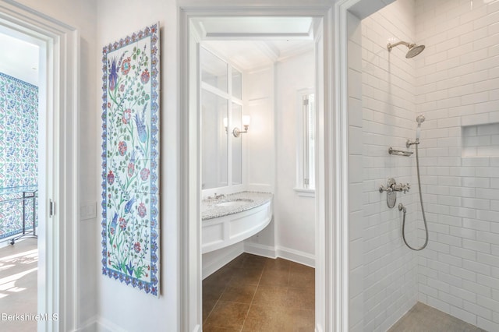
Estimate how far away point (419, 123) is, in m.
1.758
